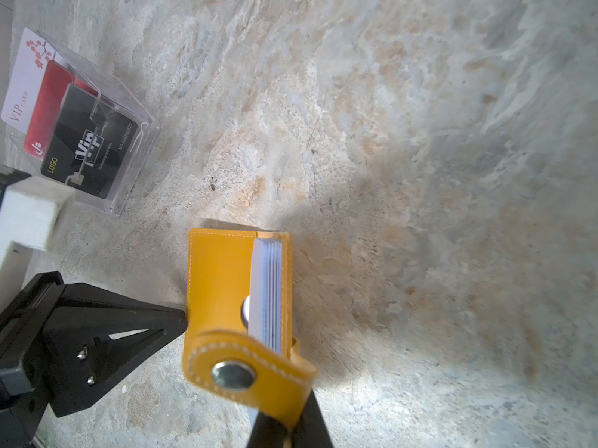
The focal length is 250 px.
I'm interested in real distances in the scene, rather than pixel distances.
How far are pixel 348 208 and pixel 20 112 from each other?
32.4 cm

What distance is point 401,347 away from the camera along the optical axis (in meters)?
0.14

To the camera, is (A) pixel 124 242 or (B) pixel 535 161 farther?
(A) pixel 124 242

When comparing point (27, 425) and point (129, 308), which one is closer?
point (27, 425)

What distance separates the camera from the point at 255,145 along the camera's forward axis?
18.8cm

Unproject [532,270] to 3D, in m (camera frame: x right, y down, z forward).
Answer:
(0.103, 0.020, 0.117)

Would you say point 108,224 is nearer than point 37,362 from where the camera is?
No

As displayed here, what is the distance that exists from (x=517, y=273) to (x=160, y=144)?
0.899ft

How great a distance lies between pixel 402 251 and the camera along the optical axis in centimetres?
14.0

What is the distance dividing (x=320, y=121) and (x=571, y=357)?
0.531 ft

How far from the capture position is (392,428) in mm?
133

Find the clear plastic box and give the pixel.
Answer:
(136,171)

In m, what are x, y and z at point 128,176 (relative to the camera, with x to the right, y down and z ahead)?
(-0.176, -0.045, 0.251)

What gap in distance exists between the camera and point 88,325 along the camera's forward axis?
14.2 cm

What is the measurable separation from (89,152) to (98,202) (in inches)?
1.94

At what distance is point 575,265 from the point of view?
0.11 metres

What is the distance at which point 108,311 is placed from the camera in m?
0.16

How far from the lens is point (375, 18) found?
15.8 cm
